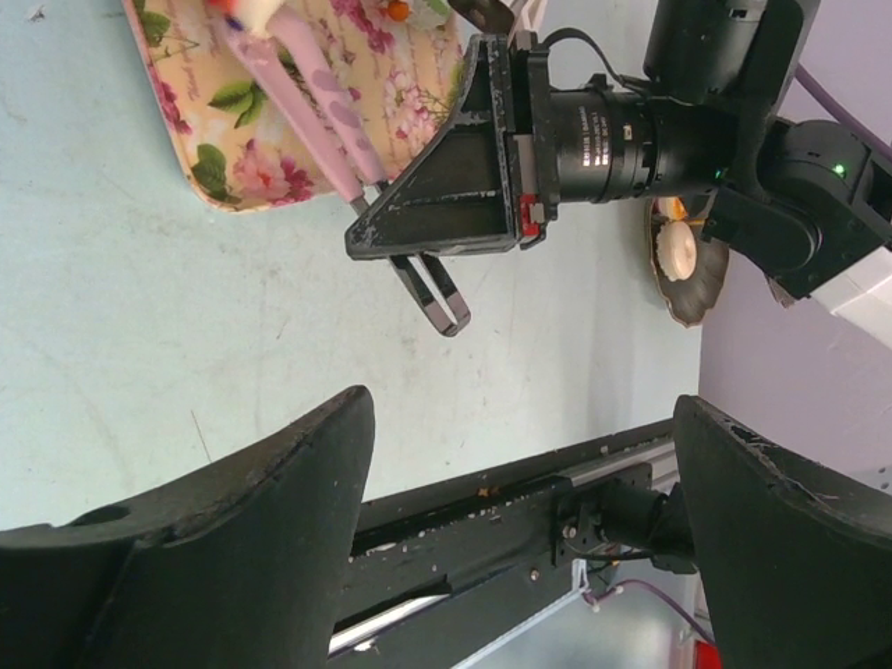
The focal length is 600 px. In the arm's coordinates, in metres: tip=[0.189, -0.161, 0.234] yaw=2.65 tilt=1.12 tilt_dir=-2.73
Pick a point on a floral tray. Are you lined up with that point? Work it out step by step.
Floral tray: pixel (251, 170)
Spot straight below the gripper: (152, 345)
Gap right in the picture ≈ 0.052 m
Gap up in the picture ≈ 0.090 m
Picture right, in the arm's axes = (cos(yaw), sin(yaw)) = (cos(2.65), sin(2.65)) = (-0.882, 0.472)
Picture up, in the arm's axes = (-sin(yaw), cos(yaw)) = (-0.472, -0.882)
Move = gap right * picture right + gap up * picture up = 0.052 * (-0.882, 0.472) + 0.090 * (-0.472, -0.882) = (-0.088, -0.055) m
Goal = tip + move = (0.189, -0.161) + (-0.088, -0.055) = (0.101, -0.216) m
Distance to move = sqrt((-0.088)^2 + (-0.055)^2) = 0.104 m
Lined up (within 0.02 m)? 0.104 >= 0.02, so no
